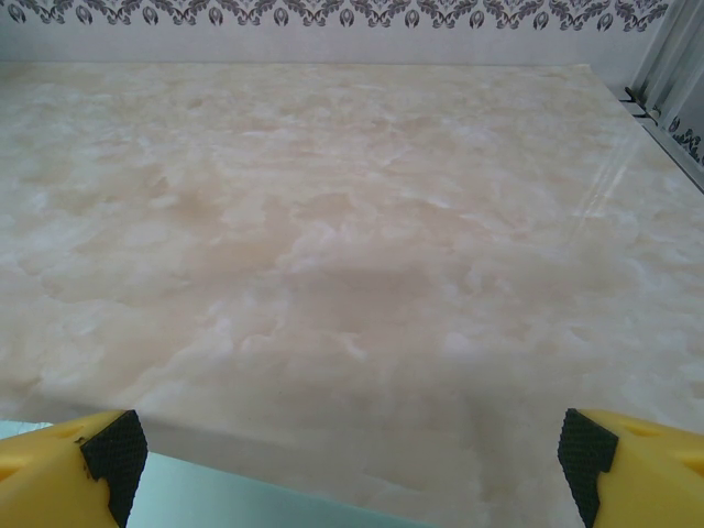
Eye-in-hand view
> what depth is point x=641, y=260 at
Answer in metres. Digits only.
0.245
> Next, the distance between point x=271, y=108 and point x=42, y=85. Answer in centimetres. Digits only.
21.3
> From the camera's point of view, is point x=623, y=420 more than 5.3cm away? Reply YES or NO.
YES
